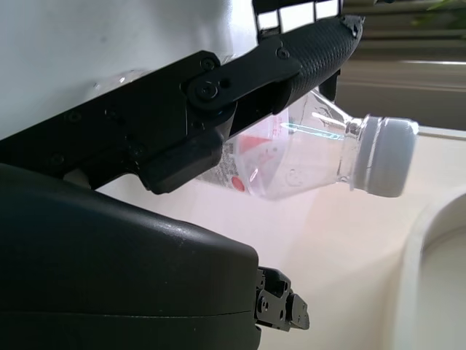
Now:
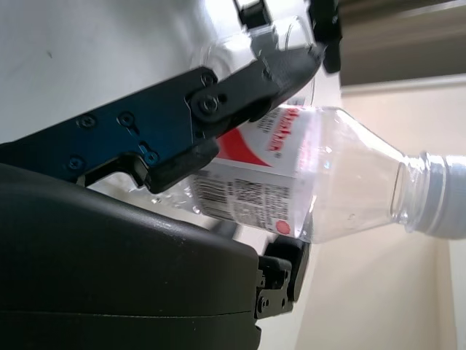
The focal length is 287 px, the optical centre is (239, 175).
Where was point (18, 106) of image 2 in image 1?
[77, 70]
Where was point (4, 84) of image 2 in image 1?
[72, 51]
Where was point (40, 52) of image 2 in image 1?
[101, 32]
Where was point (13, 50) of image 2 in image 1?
[84, 27]
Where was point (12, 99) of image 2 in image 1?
[74, 63]
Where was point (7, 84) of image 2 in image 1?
[74, 51]
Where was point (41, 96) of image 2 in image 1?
[94, 65]
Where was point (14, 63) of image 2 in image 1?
[82, 36]
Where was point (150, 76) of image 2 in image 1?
hidden
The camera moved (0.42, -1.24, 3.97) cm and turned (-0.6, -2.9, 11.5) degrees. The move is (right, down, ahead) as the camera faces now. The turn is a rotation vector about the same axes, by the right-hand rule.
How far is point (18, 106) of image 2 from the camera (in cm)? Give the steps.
In image 1: (77, 70)
Lens distortion: small
With the camera's turn undone = (77, 70) rotated by (0.6, 2.9, -11.5) degrees = (78, 102)
Shift in x = 78 - 18 = 60 px
Pixels from centre = 78 - 239 = -161 px
Depth = (focal length · move right - pixels from centre · move ahead) / shift = (287 · 0.42 - (-161) · 3.97) / 60 = (120.54 - (-639.17)) / 60 = 759.71 / 60 = 12.7 cm
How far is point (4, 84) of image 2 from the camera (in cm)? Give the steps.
In image 1: (72, 51)
Lens distortion: small
With the camera's turn undone = (72, 51) rotated by (0.6, 2.9, -11.5) degrees = (69, 85)
Shift in x = 69 - 4 = 65 px
Pixels from centre = 69 - 239 = -170 px
Depth = (focal length · move right - pixels from centre · move ahead) / shift = (287 · 0.42 - (-170) · 3.97) / 65 = (120.54 - (-674.9)) / 65 = 795.44 / 65 = 12.2 cm
